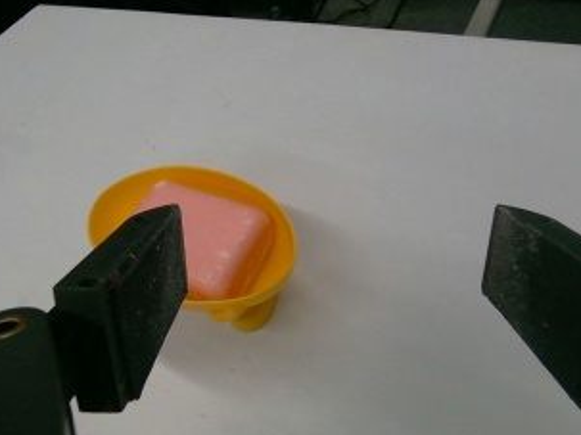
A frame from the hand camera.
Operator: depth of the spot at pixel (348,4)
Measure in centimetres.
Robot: 151.2 cm
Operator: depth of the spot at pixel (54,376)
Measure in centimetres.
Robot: 5.5 cm
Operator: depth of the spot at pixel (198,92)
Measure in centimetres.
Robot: 37.1 cm
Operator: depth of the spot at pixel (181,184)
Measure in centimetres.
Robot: 24.6 cm
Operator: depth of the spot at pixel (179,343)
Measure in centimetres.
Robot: 24.1 cm
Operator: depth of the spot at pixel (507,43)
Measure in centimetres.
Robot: 32.9 cm
